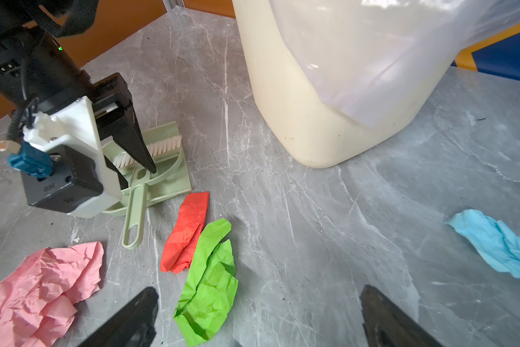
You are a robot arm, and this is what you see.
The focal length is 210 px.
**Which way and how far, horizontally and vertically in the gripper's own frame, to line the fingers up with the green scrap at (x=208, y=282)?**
Move the gripper 0.05 m to the left and 0.08 m down.

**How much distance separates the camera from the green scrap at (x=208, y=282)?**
The depth is 0.20 m.

